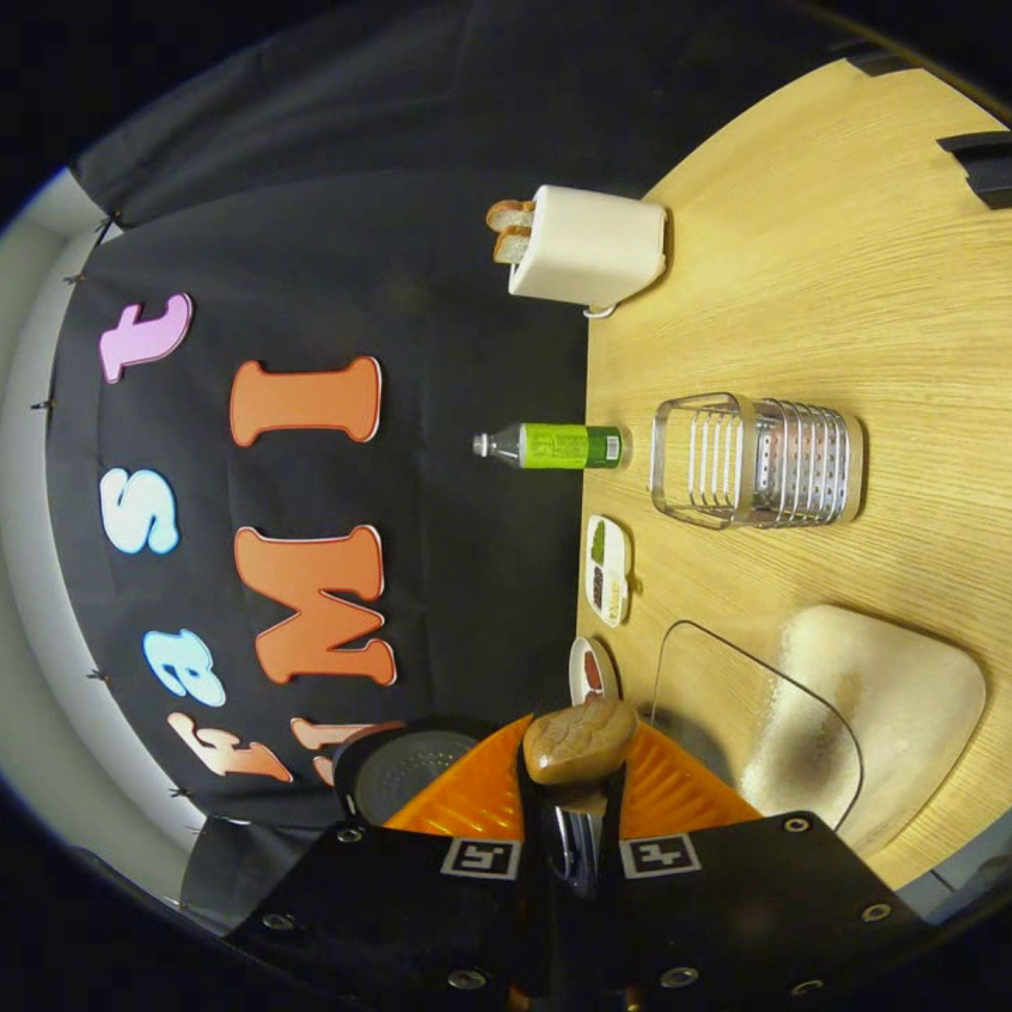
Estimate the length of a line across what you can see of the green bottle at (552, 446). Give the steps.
True size ≈ 19.2 cm
Edge pixels: (474, 446), (623, 446)
Size in pixels = 623 - 474 = 149 px
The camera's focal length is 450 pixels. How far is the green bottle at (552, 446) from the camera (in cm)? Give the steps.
Distance = focal length · true size / size in pixels = 450 · 19.2 / 149 = 58.0 cm
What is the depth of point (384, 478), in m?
0.76
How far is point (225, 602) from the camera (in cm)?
70.9
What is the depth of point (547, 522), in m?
0.85
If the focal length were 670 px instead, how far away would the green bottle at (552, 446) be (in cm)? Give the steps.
Distance = focal length · true size / size in pixels = 670 · 19.2 / 149 = 86.3 cm
